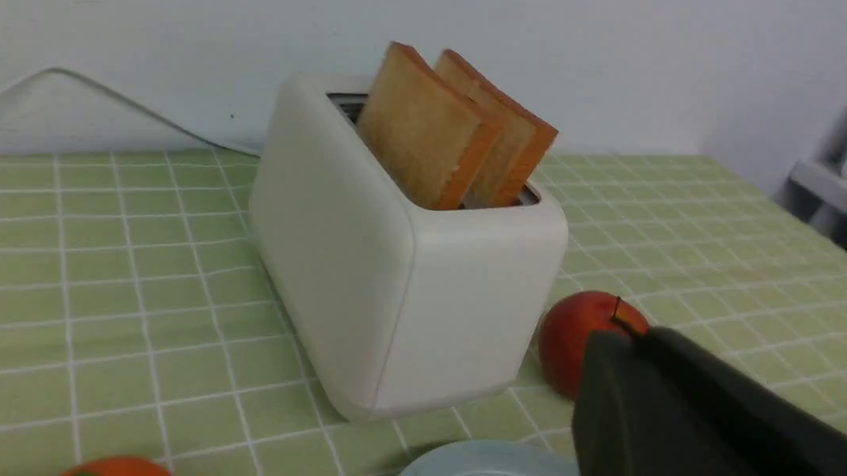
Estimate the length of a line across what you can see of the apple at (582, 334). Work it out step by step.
Real span ≈ 7.9 cm
Edges: (543, 372), (620, 298)
Apparent span = √((620 - 543)² + (372 - 298)²) = 107 px
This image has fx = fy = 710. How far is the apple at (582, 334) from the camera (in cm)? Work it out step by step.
Distance = focal length · real span / apparent span = 710 · 7.9 / 107 = 52.4 cm
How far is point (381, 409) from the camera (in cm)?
43.7
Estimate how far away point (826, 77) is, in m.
1.034
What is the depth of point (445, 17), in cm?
74.9
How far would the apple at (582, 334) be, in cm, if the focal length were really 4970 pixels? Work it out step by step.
Distance = focal length · real span / apparent span = 4970 · 7.9 / 107 = 366.9 cm
